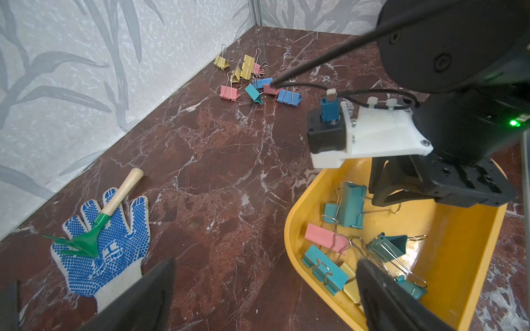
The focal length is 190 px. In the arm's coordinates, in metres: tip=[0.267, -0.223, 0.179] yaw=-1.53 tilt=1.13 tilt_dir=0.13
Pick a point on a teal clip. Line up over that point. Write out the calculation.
Teal clip: pixel (328, 272)
Spot straight below the gripper: (287, 296)
Gap right in the image ≈ 0.050 m
Gap up in the image ≈ 0.019 m
Image right, in the arm's axes = (cos(yaw), sin(yaw)) = (cos(-1.53), sin(-1.53)) = (0.041, -0.999)
Image up, in the arm's axes = (-sin(yaw), cos(yaw)) = (0.999, 0.041)
Move = gap right × image right + gap up × image up = 0.050 × (0.041, -0.999) + 0.019 × (0.999, 0.041) = (0.021, -0.049) m
New position = tip + move = (0.267, -0.223) + (0.021, -0.049) = (0.288, -0.272) m
Length of the move = √(0.021² + (-0.049)²) = 0.053 m
Already lined up (within 0.02 m)? 0.053 ≥ 0.02, so no
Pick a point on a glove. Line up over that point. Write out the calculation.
Glove: pixel (100, 277)
Spot straight below the gripper: (287, 296)
Gap right in the image ≈ -0.269 m
Gap up in the image ≈ 0.023 m
Image right, in the arm's axes = (cos(yaw), sin(yaw)) = (cos(-1.53), sin(-1.53)) = (0.041, -0.999)
Image up, in the arm's axes = (-sin(yaw), cos(yaw)) = (0.999, 0.041)
Move = gap right × image right + gap up × image up = -0.269 × (0.041, -0.999) + 0.023 × (0.999, 0.041) = (0.012, 0.270) m
New position = tip + move = (0.267, -0.223) + (0.012, 0.270) = (0.279, 0.047) m
Length of the move = √(0.012² + 0.270²) = 0.270 m
Already lined up (within 0.02 m)? 0.270 ≥ 0.02, so no
